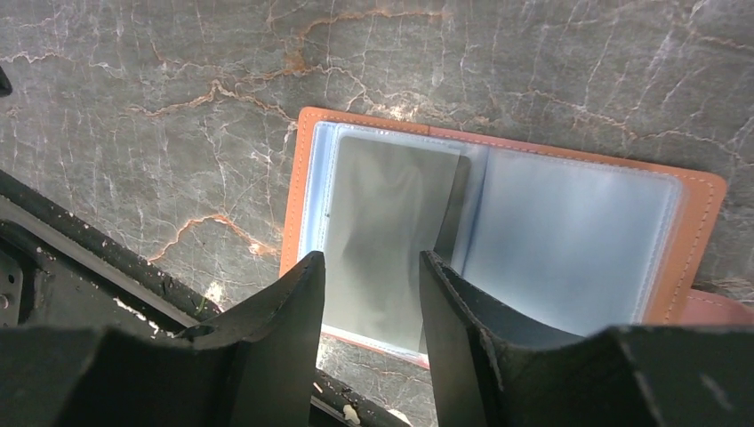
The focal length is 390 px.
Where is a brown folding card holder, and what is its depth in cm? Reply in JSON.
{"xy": [574, 226], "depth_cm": 13.9}
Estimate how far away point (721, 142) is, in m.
0.127
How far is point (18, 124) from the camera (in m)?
0.243
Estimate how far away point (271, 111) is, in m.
0.181
